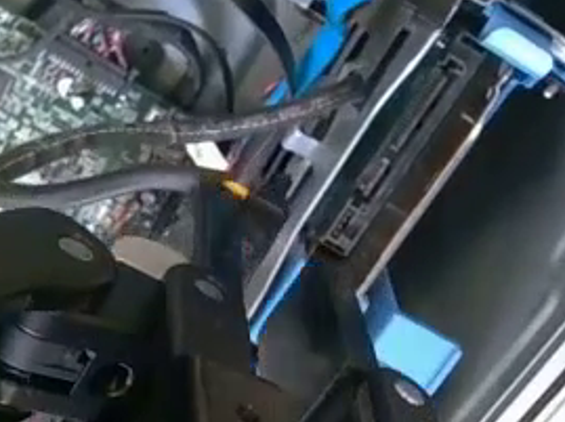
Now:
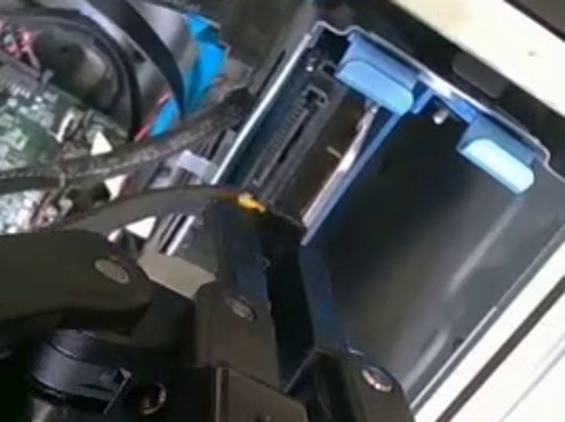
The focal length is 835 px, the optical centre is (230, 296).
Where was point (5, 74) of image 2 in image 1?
[92, 73]
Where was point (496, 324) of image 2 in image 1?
out of view
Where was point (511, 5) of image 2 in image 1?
out of view
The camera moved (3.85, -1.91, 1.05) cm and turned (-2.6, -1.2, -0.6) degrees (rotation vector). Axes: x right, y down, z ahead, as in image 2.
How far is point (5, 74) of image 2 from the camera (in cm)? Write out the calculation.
In image 1: (92, 73)
Lens distortion: small
Corrected for the turn = (92, 73) rotated by (2.6, 1.2, 0.6) degrees = (111, 31)
Disparity in x = 111 − 5 = 106 px
Pixels from centre = 111 − 230 = -119 px
Depth = (focal length × move right − pixels from centre × move ahead) / disparity = (835 × 3.85 − (-119) × 1.05) / 106 = (3214.75 − (-124.95)) / 106 = 3339.7 / 106 = 31.5 cm
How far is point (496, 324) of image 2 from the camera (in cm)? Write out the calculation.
In image 1: out of view, so can't triangulate
Depth ≈ 18.4 cm
